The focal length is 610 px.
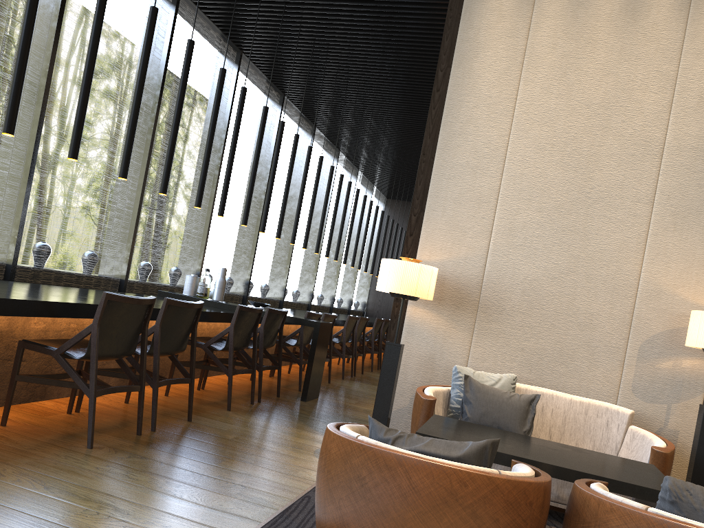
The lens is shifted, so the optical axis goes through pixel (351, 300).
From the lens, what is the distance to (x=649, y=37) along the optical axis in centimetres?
392

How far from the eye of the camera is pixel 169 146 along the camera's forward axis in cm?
488

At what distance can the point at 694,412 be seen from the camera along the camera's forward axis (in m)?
3.74

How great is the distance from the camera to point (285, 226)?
1049cm

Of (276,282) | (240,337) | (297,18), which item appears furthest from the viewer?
(276,282)

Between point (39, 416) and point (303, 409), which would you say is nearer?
point (39, 416)

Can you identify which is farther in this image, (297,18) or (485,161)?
(297,18)

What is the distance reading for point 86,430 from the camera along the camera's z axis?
11.5ft

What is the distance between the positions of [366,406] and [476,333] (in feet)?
7.39

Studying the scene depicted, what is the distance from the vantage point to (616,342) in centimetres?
388

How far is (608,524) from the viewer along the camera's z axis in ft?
5.77

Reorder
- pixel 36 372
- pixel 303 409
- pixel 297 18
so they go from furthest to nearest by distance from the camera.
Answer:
pixel 297 18 > pixel 303 409 > pixel 36 372

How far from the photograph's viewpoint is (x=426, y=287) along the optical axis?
3.82 m

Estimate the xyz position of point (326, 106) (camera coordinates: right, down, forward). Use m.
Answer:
(-0.40, -3.03, 9.51)

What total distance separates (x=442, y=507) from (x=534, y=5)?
12.0 feet

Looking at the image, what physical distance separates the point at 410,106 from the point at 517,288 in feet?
18.0

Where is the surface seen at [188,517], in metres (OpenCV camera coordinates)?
(-0.68, 0.91, 2.54)

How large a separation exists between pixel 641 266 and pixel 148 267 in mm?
5178

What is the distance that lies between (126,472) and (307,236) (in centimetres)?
547

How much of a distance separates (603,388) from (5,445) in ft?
11.3

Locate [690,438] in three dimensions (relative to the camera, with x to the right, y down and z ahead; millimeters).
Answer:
(2082, 850, 3743)

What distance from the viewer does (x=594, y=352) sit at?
391cm

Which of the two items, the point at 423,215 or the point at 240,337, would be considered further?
the point at 240,337
